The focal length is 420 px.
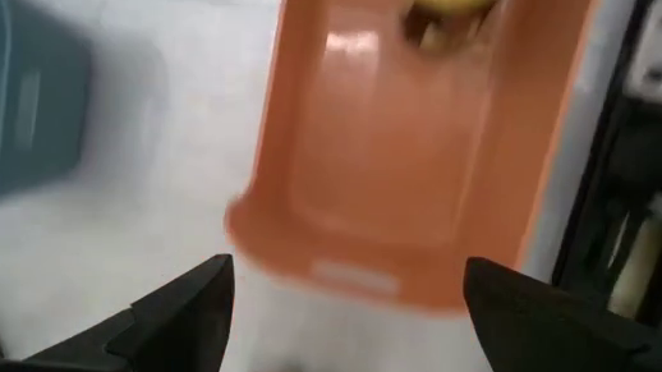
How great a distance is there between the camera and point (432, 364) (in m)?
0.281

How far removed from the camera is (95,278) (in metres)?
0.311

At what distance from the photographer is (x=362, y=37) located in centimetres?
26.3

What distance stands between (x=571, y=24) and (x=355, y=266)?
0.167m

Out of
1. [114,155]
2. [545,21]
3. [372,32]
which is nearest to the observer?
[545,21]

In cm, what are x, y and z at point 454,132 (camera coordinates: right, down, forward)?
(7.6, -3.3, 26.1)

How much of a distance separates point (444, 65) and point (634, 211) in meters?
0.134

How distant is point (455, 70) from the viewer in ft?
0.846

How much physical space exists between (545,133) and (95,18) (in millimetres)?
297

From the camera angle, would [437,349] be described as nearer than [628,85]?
No

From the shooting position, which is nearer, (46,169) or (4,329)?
(46,169)

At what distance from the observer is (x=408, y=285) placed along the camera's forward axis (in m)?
0.239

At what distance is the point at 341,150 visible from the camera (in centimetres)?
27.2

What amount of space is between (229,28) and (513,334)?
256mm

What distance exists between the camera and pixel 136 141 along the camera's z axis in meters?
0.294

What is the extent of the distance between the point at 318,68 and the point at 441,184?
108mm

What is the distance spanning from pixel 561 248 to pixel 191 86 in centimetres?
26.1

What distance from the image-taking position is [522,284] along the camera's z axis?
0.288ft

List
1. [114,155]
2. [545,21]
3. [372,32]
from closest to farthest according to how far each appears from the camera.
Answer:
1. [545,21]
2. [372,32]
3. [114,155]

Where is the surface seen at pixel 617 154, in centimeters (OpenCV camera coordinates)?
(15.4, -1.7, 22.8)

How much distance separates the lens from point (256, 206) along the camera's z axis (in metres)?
0.245

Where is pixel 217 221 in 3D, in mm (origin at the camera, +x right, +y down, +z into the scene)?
(-81, 26, 292)

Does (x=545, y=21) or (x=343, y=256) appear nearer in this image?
(x=545, y=21)
